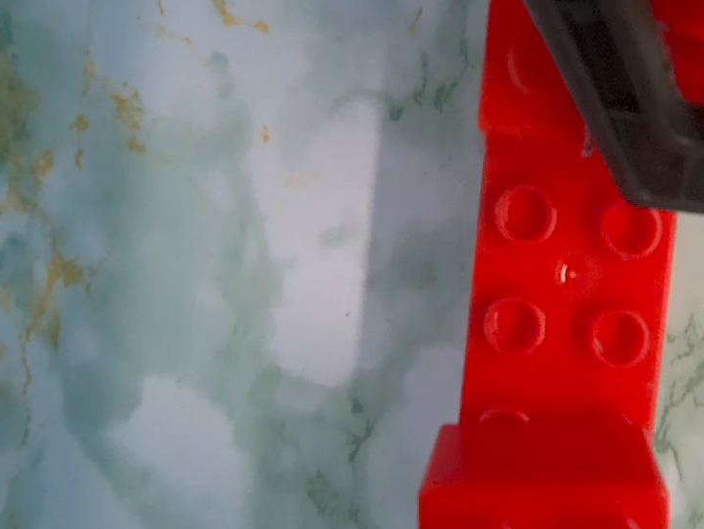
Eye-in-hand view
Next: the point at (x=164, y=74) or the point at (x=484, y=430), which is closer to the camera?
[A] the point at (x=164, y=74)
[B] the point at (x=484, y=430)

[B] the point at (x=484, y=430)

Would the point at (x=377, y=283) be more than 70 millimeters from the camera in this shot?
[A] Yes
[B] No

[A] Yes

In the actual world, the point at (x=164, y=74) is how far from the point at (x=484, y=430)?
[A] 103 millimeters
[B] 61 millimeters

[A] 103 millimeters

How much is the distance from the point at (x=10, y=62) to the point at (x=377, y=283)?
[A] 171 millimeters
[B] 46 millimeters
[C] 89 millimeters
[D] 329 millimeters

[C] 89 millimeters

